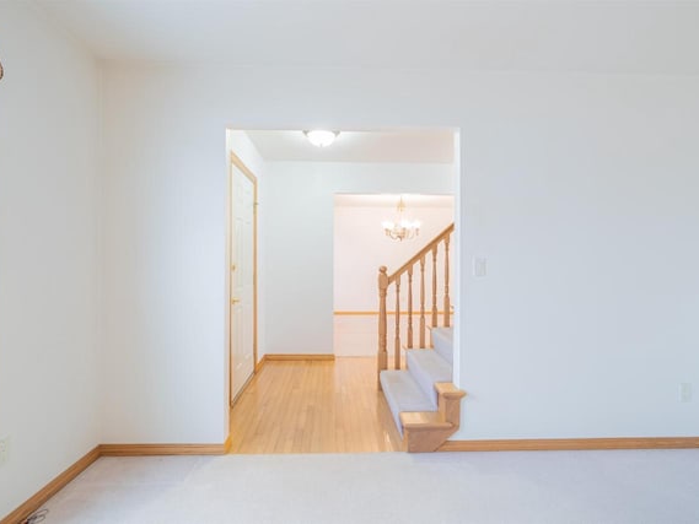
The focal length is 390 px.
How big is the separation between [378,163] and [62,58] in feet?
10.8

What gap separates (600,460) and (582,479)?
0.29 meters

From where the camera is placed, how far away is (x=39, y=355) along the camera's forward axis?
1.98m

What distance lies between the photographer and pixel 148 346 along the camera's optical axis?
245cm

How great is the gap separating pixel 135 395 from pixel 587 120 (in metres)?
3.36

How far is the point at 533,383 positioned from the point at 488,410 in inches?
13.6

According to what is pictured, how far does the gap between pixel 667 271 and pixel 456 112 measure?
1.74 m

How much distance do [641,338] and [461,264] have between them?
130 centimetres

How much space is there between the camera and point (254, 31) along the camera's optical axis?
82.0 inches

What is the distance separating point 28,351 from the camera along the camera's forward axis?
1.91m

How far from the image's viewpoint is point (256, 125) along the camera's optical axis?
2.50 m

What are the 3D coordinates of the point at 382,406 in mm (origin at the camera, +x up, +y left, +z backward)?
(-1215, -282, -3256)

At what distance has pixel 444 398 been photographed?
246cm

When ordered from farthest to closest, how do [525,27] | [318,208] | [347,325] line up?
[347,325] > [318,208] > [525,27]

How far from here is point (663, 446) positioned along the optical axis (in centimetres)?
248

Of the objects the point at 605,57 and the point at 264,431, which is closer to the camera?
the point at 605,57

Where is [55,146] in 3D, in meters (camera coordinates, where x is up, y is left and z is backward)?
(0.60, 1.54, -2.09)

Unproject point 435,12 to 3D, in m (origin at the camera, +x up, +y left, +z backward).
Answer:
(1.22, -0.42, -1.89)

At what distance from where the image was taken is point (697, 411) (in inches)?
98.3

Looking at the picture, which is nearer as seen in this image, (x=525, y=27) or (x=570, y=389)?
(x=525, y=27)

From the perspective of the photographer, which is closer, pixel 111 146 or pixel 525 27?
pixel 525 27

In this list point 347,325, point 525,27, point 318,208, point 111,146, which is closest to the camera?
point 525,27

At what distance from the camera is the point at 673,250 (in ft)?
8.20
